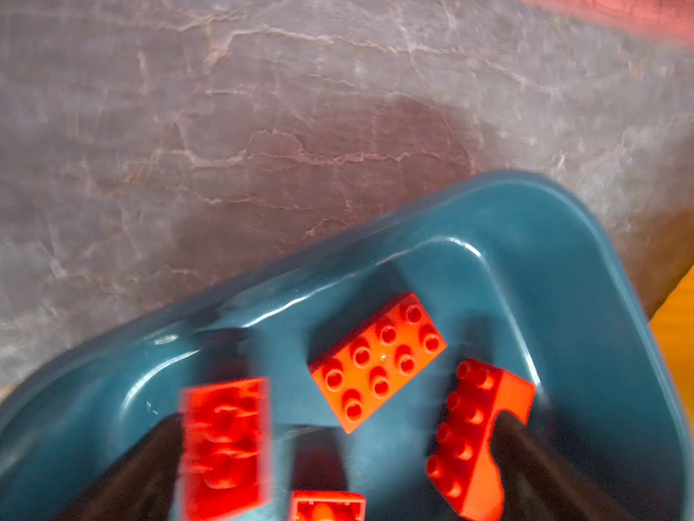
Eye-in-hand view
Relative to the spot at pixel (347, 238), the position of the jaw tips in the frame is lower.
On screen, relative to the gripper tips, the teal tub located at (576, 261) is higher.
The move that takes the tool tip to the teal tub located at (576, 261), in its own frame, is 11.1 centimeters right, 1.7 centimeters up and 6.6 centimeters forward.
